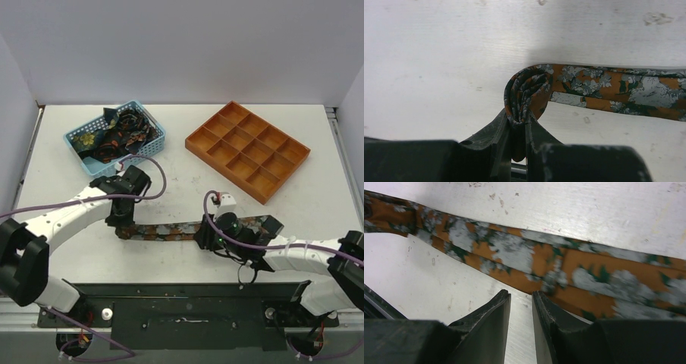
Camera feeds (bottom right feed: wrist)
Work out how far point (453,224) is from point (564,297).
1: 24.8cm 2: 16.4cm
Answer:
2: 16.4cm
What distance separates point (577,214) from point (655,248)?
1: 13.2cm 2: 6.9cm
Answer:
2: 6.9cm
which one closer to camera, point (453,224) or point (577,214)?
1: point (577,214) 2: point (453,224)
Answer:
1: point (577,214)
